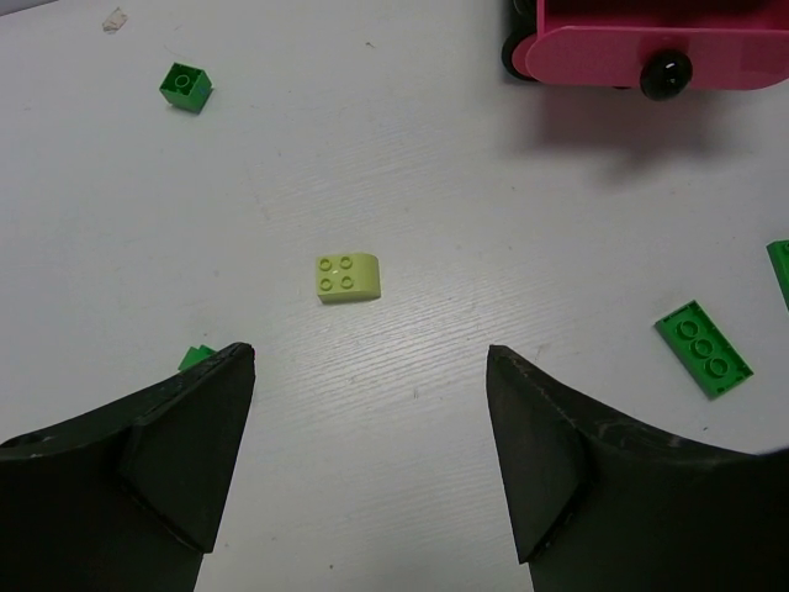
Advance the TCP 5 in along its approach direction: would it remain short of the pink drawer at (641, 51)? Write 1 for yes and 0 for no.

1

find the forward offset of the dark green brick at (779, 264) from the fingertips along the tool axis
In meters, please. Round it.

~0.17 m

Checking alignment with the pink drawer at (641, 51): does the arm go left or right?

right

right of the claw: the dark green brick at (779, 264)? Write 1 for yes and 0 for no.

1

